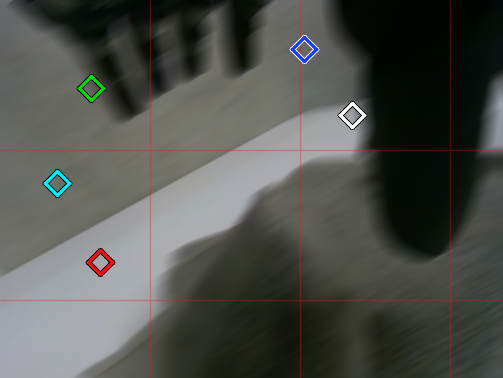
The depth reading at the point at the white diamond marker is 25.6 inches.
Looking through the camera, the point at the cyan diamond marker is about 22.1 inches away.
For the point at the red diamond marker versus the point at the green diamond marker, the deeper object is the point at the green diamond marker.
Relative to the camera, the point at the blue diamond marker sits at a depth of 37.4 inches.
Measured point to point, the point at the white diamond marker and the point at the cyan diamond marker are 23.4 inches apart.
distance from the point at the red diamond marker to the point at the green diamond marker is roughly 14.1 inches
